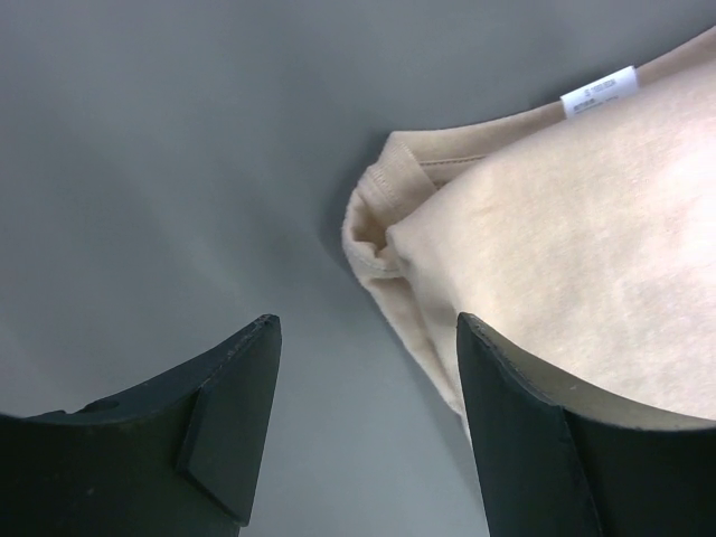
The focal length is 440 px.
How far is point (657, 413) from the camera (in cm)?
6.9
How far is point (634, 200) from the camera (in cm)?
15.7
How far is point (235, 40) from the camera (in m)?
0.156
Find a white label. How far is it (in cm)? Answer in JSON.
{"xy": [599, 90], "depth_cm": 16.2}
